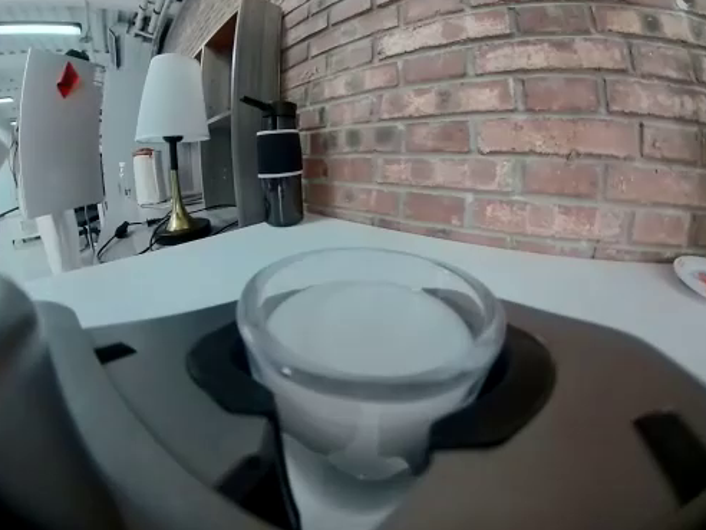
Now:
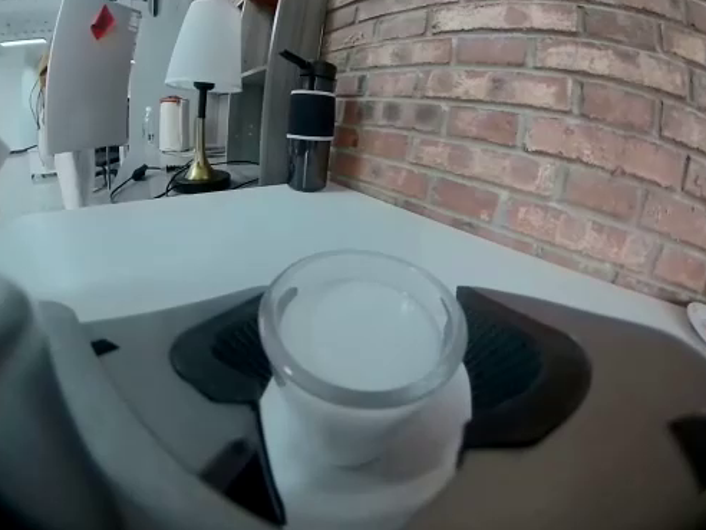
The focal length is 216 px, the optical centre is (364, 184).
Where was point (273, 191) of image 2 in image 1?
[253, 230]
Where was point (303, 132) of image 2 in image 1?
[273, 171]
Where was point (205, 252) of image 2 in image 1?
[196, 298]
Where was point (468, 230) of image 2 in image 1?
[442, 236]
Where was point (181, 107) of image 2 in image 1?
[154, 158]
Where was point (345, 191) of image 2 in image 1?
[322, 220]
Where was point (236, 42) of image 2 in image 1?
[198, 92]
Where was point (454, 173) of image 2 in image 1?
[419, 185]
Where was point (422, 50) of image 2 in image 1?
[372, 77]
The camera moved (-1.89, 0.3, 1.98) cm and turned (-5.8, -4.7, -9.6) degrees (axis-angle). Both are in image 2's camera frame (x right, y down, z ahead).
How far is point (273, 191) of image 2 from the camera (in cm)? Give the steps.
Match in image 1: (253, 230)
Lens distortion: too large to triangulate
Depth by eye ≈ 39.4 cm
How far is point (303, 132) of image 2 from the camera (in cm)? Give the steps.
Match in image 1: (273, 171)
Lens distortion: small
Without the rotation = (273, 171) rotated by (5.8, 4.7, 9.6) degrees = (297, 136)
Disparity in x = 297 − 303 = -6 px, too small to triangulate
Depth by eye ≈ 38.2 cm
